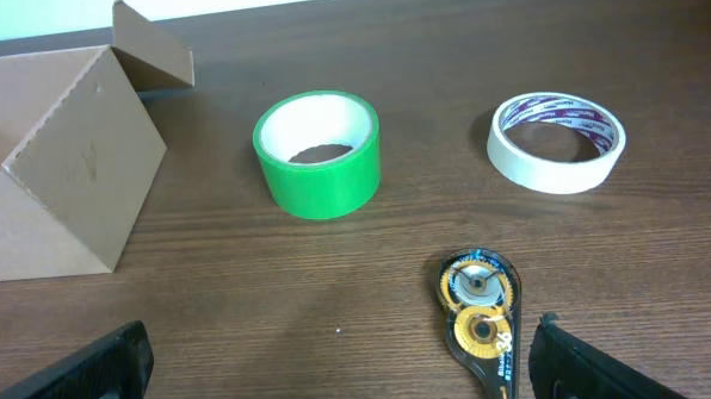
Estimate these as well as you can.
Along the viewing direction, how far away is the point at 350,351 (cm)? Approximately 21.7cm.
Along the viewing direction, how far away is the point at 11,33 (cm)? Approximately 55.2cm.
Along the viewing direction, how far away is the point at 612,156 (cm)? Approximately 26.8cm.
